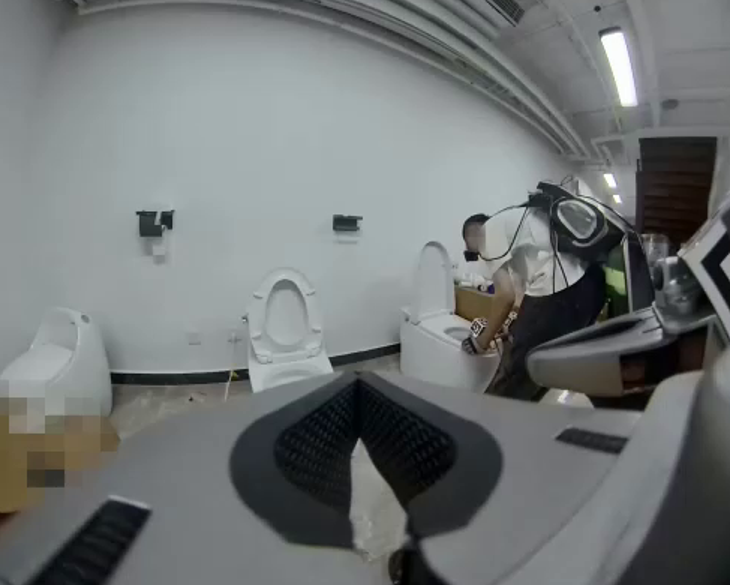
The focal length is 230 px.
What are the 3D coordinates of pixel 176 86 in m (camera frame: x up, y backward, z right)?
(1.118, -0.691, -1.053)

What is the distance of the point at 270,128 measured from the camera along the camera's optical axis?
1025mm

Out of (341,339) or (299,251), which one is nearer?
(299,251)

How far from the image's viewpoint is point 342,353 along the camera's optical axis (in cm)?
169.4

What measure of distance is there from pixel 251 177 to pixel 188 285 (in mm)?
729

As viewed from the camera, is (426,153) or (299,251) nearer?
(299,251)

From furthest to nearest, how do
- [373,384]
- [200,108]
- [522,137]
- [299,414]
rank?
1. [522,137]
2. [200,108]
3. [373,384]
4. [299,414]

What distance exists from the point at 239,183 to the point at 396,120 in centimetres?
118.3

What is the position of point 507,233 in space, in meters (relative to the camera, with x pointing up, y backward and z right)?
(0.228, -0.828, 0.588)

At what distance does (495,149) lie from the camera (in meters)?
1.875

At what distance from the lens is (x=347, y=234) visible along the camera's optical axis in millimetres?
1442

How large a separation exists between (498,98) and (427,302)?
224.5cm

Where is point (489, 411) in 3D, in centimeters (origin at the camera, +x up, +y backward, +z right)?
(-4.3, -7.2, 4.4)

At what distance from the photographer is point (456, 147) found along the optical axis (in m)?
1.647

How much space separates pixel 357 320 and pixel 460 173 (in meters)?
1.534

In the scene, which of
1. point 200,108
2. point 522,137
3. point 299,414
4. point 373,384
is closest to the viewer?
point 299,414

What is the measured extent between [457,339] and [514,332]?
18.29 inches

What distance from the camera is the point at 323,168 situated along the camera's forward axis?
1.240 metres

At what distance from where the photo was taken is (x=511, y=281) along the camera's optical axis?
0.866 metres

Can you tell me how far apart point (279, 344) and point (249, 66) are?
5.249 feet

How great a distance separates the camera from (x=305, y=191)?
4.056 feet

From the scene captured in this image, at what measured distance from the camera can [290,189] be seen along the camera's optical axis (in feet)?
3.915

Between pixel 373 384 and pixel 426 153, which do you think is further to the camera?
pixel 426 153
